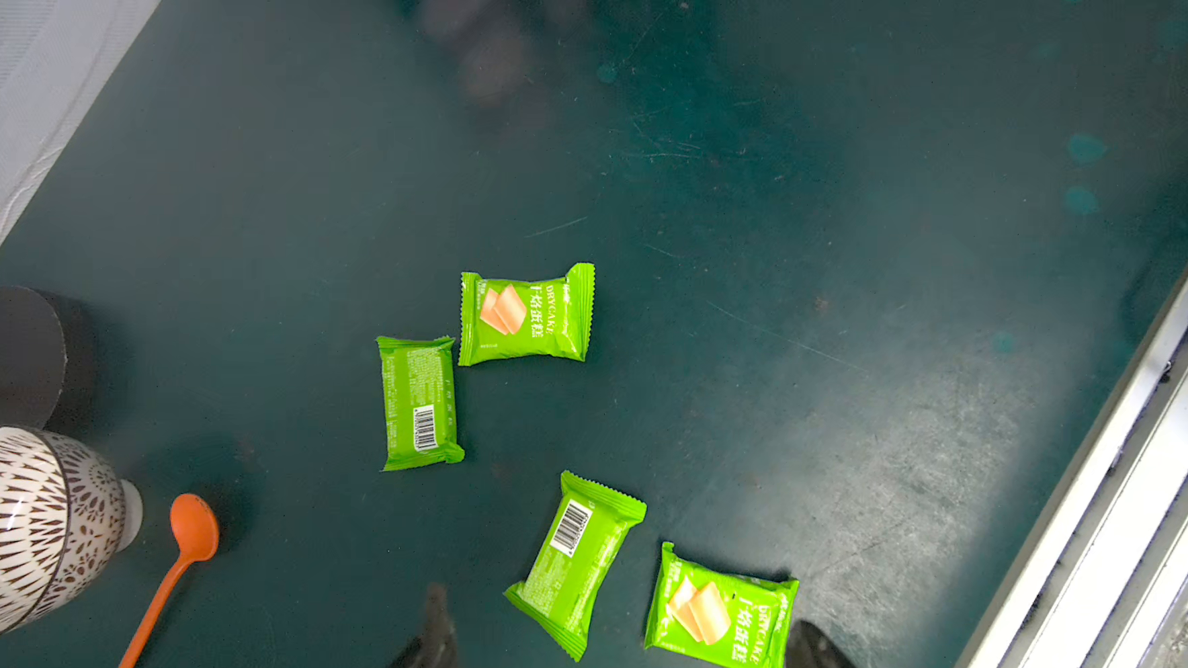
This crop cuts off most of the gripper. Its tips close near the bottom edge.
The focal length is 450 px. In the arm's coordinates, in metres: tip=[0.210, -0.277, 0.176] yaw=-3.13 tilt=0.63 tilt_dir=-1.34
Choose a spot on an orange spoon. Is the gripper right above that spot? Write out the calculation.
Orange spoon: pixel (193, 522)
Spot straight below the gripper: (669, 529)
Error right in the picture ≈ -0.301 m
Error up in the picture ≈ 0.000 m
Picture right, in the arm's axes = (cos(yaw), sin(yaw)) = (cos(-3.13), sin(-3.13)) = (-1.000, -0.012)
Picture up, in the arm's axes = (-sin(yaw), cos(yaw)) = (0.012, -1.000)
Move = error right × picture right + error up × picture up = -0.301 × (-1.000, -0.012) + 0.000 × (0.012, -1.000) = (0.301, 0.004) m
New position = tip + move = (0.210, -0.277) + (0.301, 0.004) = (0.511, -0.273) m
Distance to move = √(0.301² + 0.004²) = 0.301 m
Lined up (within 0.02 m)? 0.301 ≥ 0.02, so no
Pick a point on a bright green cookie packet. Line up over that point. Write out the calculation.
Bright green cookie packet: pixel (417, 362)
Spot straight below the gripper: (669, 529)
Error right in the picture ≈ -0.152 m
Error up in the picture ≈ 0.093 m
Picture right, in the arm's axes = (cos(yaw), sin(yaw)) = (cos(-3.13), sin(-3.13)) = (-1.000, -0.012)
Picture up, in the arm's axes = (-sin(yaw), cos(yaw)) = (0.012, -1.000)
Move = error right × picture right + error up × picture up = -0.152 × (-1.000, -0.012) + 0.093 × (0.012, -1.000) = (0.153, -0.091) m
New position = tip + move = (0.210, -0.277) + (0.153, -0.091) = (0.363, -0.368) m
Distance to move = √(0.153² + (-0.091)²) = 0.178 m
Lined up already (within 0.02 m)? 0.178 ≥ 0.02, so no
